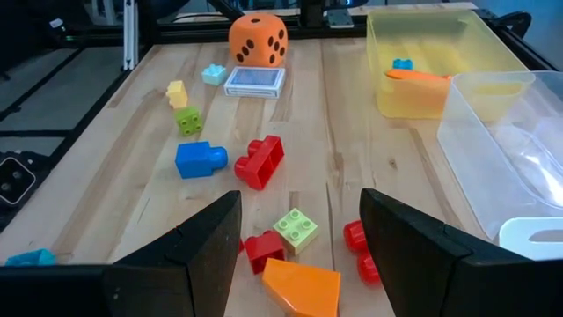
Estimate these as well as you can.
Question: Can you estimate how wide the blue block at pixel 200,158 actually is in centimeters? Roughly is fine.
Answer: 4

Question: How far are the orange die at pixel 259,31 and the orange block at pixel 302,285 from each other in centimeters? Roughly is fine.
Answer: 41

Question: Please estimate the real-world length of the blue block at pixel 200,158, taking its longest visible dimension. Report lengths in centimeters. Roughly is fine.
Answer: 6

